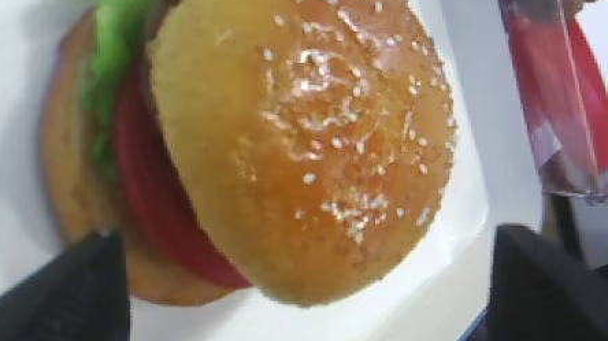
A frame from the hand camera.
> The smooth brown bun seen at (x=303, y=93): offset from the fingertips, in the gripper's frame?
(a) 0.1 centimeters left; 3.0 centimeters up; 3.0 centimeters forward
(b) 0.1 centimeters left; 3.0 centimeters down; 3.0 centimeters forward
a
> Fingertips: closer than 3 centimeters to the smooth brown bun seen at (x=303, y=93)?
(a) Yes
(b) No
b
